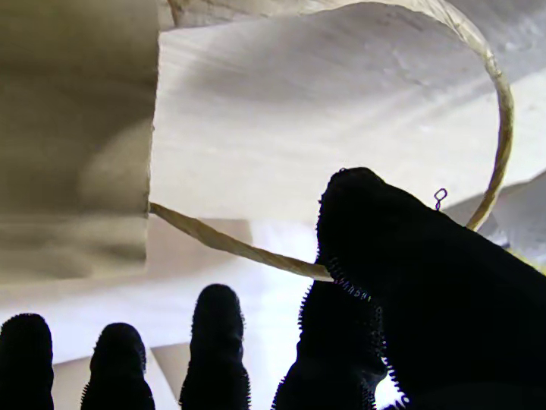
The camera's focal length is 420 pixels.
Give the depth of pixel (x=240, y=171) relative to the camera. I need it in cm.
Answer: 40.0 centimetres.
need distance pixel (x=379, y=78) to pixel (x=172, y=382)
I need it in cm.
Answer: 34.6 centimetres.
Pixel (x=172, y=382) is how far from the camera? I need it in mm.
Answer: 418 millimetres.
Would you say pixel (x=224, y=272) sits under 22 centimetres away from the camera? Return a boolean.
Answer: False
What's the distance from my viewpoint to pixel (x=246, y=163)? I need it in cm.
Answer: 38.5 centimetres.
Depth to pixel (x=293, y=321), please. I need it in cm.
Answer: 57.9 centimetres.
